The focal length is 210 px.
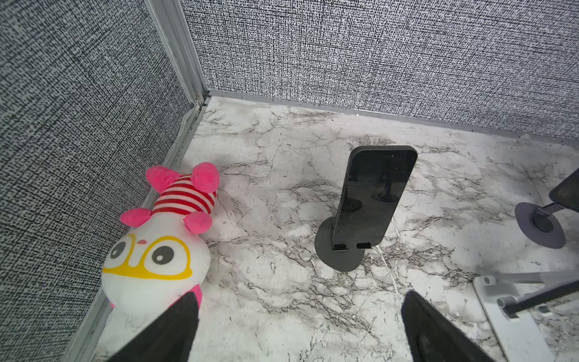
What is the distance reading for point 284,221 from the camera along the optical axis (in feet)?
1.192

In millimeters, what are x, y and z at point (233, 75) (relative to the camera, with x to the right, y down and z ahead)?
(-134, -239, 519)

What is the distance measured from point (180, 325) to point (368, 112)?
1.744 ft

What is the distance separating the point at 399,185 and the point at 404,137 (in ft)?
0.945

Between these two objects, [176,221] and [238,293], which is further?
[238,293]

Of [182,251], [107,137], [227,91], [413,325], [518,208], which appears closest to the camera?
[413,325]

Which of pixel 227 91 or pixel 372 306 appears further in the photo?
pixel 227 91

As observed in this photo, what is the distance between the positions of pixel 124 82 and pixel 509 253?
2.319ft

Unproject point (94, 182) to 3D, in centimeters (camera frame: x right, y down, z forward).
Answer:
(-29.4, 0.3, 33.3)

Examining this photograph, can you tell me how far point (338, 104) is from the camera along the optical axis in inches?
21.06

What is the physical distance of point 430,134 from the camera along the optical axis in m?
0.472

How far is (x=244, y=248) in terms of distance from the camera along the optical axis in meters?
0.340

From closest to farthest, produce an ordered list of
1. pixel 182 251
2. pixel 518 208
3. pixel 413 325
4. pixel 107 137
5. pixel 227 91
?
pixel 413 325 < pixel 182 251 < pixel 107 137 < pixel 518 208 < pixel 227 91

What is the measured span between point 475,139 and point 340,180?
34.9 centimetres

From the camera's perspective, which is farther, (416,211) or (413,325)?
(416,211)

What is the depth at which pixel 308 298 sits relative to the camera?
0.307m

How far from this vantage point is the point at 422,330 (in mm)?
73

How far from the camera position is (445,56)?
416mm

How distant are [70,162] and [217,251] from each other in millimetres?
225

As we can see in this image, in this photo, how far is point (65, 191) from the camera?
0.965 feet

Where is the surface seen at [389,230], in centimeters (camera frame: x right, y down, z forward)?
(17.5, 8.1, 35.9)

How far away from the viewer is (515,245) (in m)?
0.349

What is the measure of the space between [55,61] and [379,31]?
494mm
